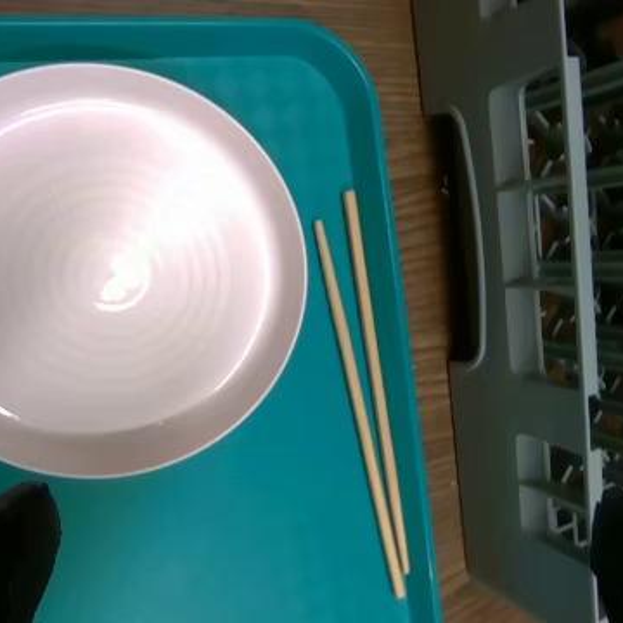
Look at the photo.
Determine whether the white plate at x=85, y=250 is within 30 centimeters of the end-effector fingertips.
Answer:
yes
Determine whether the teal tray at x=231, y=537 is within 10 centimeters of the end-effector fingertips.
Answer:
no
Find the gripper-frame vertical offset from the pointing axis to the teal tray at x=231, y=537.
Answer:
17.2 centimeters down
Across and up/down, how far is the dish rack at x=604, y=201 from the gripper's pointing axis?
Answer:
19.2 centimeters right, then 2.9 centimeters down
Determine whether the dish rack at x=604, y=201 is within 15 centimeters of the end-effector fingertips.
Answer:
no
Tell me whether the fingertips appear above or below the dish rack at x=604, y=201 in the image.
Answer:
below
